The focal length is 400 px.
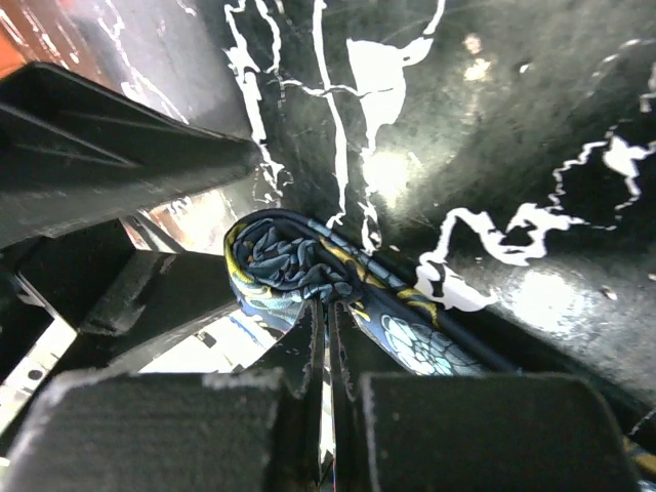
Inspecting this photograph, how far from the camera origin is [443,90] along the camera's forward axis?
7.2 cm

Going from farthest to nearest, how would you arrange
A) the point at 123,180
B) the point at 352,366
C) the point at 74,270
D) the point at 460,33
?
the point at 74,270 > the point at 123,180 > the point at 352,366 > the point at 460,33

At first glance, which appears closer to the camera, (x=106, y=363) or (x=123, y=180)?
(x=123, y=180)

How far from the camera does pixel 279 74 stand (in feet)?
0.33

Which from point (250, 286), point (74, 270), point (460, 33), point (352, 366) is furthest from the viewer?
point (74, 270)

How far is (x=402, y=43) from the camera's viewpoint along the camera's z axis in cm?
7.1

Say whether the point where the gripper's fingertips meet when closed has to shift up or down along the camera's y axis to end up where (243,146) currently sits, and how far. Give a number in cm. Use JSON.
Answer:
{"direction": "up", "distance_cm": 5.3}

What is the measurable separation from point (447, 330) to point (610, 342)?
0.04 m

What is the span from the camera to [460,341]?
0.378 feet

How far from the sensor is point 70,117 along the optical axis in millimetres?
135

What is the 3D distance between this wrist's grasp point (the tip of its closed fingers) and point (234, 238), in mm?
42

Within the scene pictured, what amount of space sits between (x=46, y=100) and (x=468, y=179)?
13.9 centimetres

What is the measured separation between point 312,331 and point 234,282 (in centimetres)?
5.3

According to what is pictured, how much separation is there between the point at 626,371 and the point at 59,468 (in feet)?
0.34

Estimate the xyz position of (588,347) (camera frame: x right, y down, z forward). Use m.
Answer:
(0.059, 0.022, 0.091)

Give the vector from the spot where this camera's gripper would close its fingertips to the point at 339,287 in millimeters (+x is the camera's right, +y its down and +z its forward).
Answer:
(4, -7, -10)

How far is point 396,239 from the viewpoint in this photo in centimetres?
11.6

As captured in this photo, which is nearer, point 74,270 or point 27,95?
point 27,95

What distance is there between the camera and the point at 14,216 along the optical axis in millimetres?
106

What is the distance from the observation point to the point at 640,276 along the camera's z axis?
0.229 feet

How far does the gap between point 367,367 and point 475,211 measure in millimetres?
40

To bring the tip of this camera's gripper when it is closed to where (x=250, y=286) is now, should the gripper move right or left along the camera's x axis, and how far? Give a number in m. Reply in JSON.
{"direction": "left", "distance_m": 0.027}

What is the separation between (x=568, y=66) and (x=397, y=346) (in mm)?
96

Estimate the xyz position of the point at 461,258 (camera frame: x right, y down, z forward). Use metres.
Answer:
(0.033, 0.002, 0.101)

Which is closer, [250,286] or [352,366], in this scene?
[352,366]

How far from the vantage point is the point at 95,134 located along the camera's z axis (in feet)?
0.42

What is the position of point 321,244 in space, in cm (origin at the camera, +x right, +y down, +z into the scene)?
(-0.4, -0.2, 14.2)
